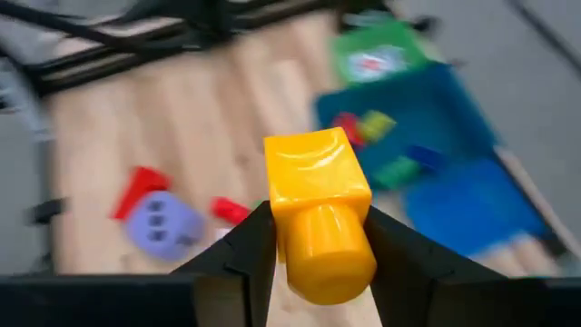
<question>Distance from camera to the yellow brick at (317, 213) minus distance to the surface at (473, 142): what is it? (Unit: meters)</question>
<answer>about -0.402 meters</answer>
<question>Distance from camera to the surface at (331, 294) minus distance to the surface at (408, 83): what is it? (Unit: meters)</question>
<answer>about -0.454 meters</answer>
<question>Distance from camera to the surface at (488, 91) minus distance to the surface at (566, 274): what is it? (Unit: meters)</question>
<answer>about 1.131 meters</answer>
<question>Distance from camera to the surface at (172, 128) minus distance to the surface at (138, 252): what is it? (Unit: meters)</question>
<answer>about 0.087 meters</answer>
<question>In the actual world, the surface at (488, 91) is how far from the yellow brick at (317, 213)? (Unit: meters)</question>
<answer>about 1.844 meters</answer>
